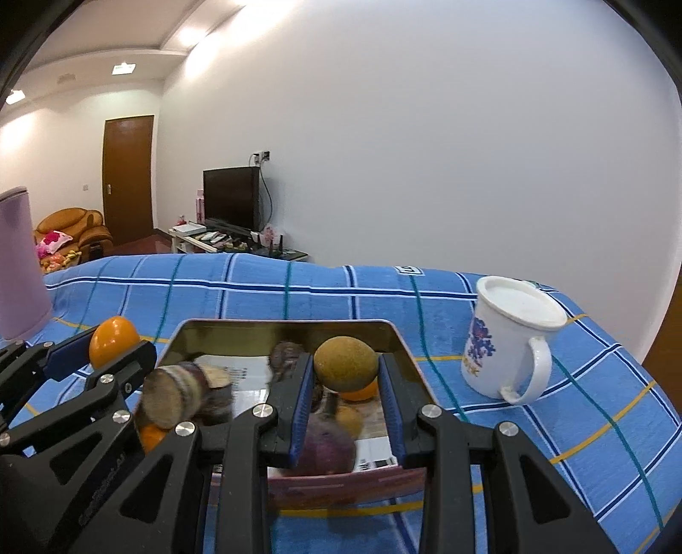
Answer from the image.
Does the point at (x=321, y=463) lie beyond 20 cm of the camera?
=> No.
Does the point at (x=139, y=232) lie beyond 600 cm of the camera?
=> No.
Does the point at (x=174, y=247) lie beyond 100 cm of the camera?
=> Yes.
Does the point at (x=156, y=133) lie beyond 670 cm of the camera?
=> No.
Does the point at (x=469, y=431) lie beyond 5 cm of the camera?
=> Yes.
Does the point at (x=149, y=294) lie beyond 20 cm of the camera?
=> Yes.
